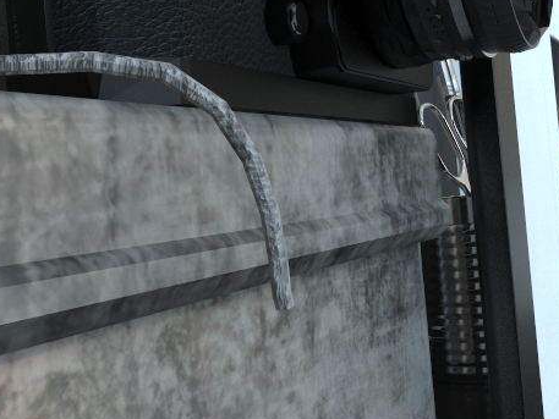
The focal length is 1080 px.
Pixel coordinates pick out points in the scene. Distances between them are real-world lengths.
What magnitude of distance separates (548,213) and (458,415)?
0.35m

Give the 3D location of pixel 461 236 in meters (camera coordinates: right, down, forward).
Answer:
(0.12, 0.02, 0.74)

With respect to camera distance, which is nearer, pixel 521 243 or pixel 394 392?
pixel 394 392

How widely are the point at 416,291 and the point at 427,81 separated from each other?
46 mm

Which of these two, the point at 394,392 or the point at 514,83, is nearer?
the point at 394,392

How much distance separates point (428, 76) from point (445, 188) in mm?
1474

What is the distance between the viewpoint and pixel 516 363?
0.82 ft

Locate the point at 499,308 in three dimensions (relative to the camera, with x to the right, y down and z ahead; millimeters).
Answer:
(51, 23, 252)

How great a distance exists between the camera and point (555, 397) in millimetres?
300

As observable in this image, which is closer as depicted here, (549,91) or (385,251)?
(385,251)

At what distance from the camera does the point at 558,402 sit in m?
0.30

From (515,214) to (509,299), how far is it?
2cm

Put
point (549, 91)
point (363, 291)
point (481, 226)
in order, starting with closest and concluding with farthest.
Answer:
point (363, 291) → point (481, 226) → point (549, 91)

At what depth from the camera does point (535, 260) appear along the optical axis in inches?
11.4

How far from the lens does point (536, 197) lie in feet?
0.98

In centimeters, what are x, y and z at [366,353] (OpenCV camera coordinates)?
(2, 3, 20)

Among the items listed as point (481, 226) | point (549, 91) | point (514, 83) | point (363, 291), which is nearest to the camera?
point (363, 291)

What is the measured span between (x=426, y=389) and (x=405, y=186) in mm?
49

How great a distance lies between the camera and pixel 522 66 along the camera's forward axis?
30cm

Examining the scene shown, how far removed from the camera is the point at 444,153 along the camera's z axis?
1679 mm

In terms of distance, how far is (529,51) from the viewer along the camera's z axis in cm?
31

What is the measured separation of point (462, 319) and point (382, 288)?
538 mm

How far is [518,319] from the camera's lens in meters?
0.25
